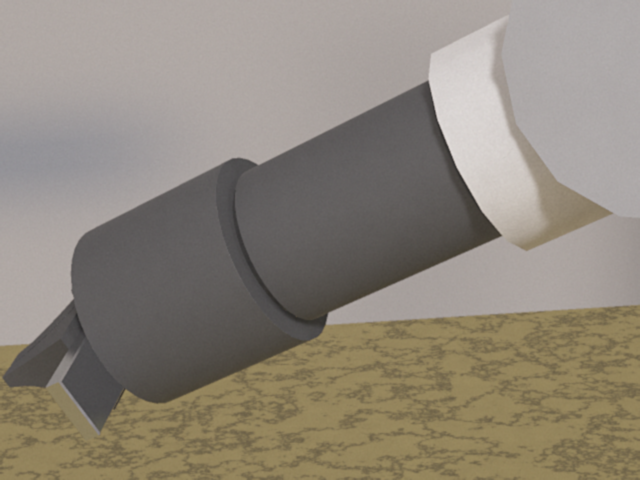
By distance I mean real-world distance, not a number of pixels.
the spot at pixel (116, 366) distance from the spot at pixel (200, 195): 2 inches
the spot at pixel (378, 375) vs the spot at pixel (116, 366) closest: The spot at pixel (116, 366)
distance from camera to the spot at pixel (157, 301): 18 inches
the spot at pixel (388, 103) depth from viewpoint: 17 inches
